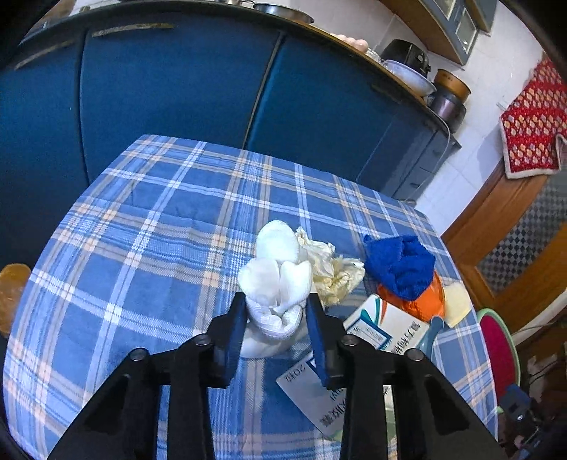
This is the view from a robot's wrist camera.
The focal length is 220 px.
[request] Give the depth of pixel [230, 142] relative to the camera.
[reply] It's 454 mm away.
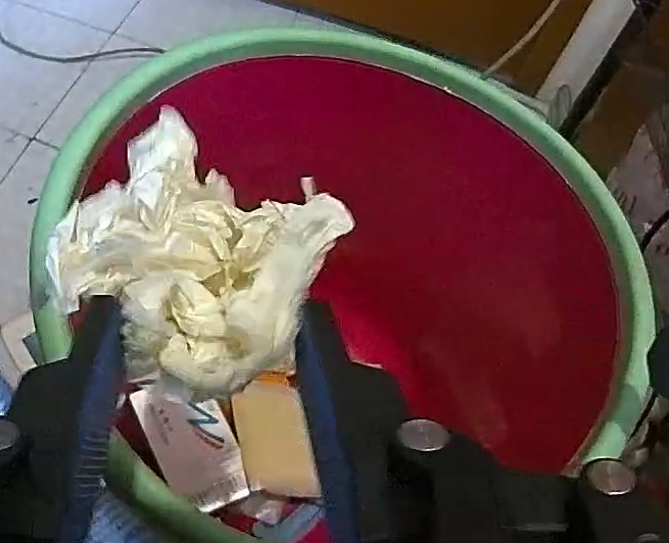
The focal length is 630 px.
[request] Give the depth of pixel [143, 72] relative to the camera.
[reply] It's 245 mm away.
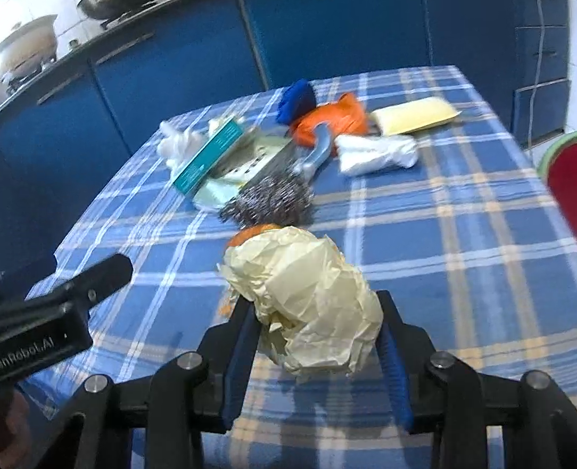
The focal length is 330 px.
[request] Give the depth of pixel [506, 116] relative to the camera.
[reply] It's 937 mm away.
